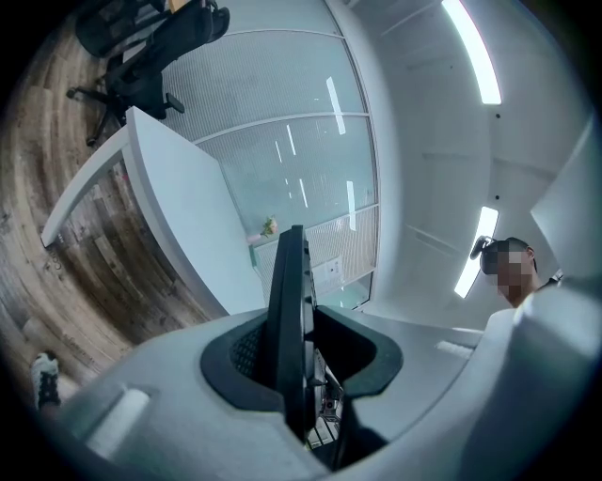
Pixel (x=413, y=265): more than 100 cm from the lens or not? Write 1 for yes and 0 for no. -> 1
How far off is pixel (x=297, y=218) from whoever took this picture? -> 144 cm.
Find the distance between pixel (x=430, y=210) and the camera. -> 168 cm.
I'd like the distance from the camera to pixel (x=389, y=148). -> 147 cm.
